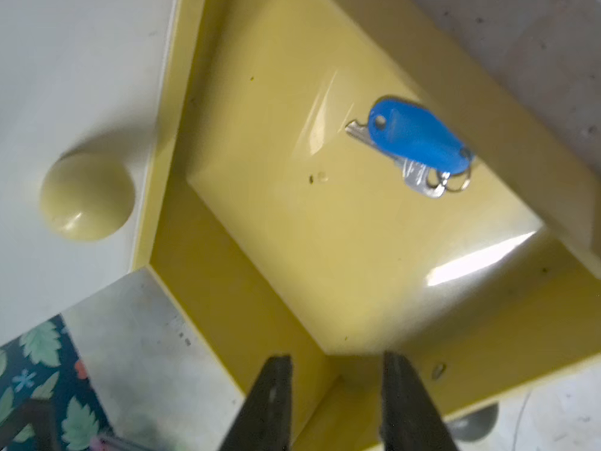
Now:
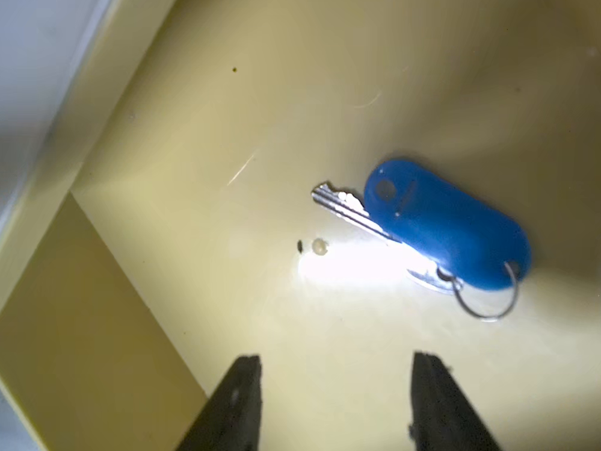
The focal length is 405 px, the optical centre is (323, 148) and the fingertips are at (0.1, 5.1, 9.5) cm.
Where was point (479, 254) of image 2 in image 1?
[443, 150]
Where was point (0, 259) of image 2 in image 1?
[149, 196]
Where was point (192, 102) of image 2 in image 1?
[237, 104]
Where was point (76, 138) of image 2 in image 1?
[164, 124]
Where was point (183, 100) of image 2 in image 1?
[232, 105]
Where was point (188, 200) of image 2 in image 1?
[249, 168]
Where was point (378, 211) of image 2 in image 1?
[377, 138]
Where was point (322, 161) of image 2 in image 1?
[321, 121]
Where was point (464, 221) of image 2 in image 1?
[428, 131]
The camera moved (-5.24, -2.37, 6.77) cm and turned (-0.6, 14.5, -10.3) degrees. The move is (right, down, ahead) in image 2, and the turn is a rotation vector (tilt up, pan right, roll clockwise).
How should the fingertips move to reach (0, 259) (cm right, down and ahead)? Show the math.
Same point in image 1: (149, 196)
Lens distortion: small
With the camera's turn undone = (149, 196) rotated by (0.6, -14.5, 10.3) degrees = (3, 152)
Parallax in y = 152 - 259 = -107 px
Pixels from centre = 152 - 148 = 4 px
Depth = (focal length × move down - pixels from centre × move ahead) / parallax = (405 × (-2.37) - 4 × 6.77) / (-107) = (-959.85 - 27.08) / (-107) = -986.93 / (-107) = 9.2 cm
Right of the camera = (x - centre x) × depth / focal length = (0 - 323) × 9.2 / 405 = -7.3 cm
Down from the camera = (y - centre y) × depth / focal length = (259 - 148) × 9.2 / 405 = 2.5 cm
Offset = (right, down, depth) - fingertips = (-7.3, 2.5, 9.2) - (0.1, 5.1, 9.5) = (-7.4, -2.6, -0.3) cm
If I closed now, would that point be between the fingertips? no
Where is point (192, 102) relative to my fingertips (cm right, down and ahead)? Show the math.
Same point in image 1: (237, 104)
Lens distortion: small
With the camera's turn undone = (237, 104) rotated by (0.6, -14.5, 10.3) degrees = (133, 70)
Parallax in x = 133 - 192 = -59 px
Pixels from centre = 133 - 323 = -190 px
Depth = (focal length × move right - pixels from centre × move ahead) / parallax = (405 × (-5.24) - (-190) × 6.77) / (-59) = (-2122.2 - (-1286.3)) / (-59) = -835.9 / (-59) = 14.2 cm
Right of the camera = (x - centre x) × depth / focal length = (192 - 323) × 14.2 / 405 = -4.6 cm
Down from the camera = (y - centre y) × depth / focal length = (102 - 148) × 14.2 / 405 = -1.6 cm
Offset = (right, down, depth) - fingertips = (-4.6, -1.6, 14.2) - (0.1, 5.1, 9.5) = (-4.7, -6.7, 4.7) cm
If I closed now, would that point be between the fingertips? no
